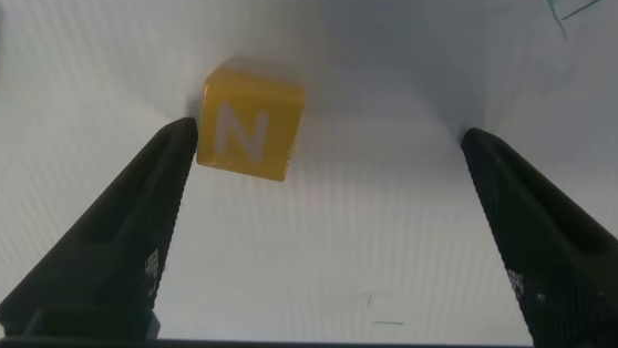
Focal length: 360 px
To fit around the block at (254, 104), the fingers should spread 1.1 inches.
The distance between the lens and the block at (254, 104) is 4.1 inches.
